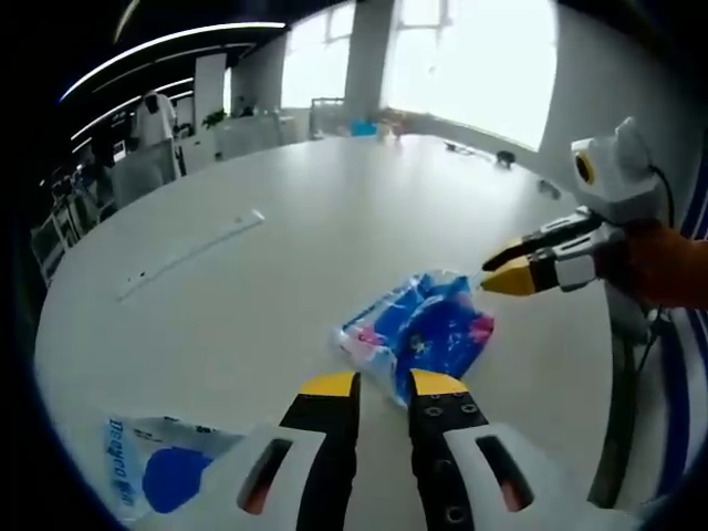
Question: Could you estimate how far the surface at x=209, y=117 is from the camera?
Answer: 2000 millimetres from the camera.

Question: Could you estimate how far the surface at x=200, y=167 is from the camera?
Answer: 1927 millimetres from the camera.

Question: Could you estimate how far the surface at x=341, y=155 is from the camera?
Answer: 722 millimetres from the camera.

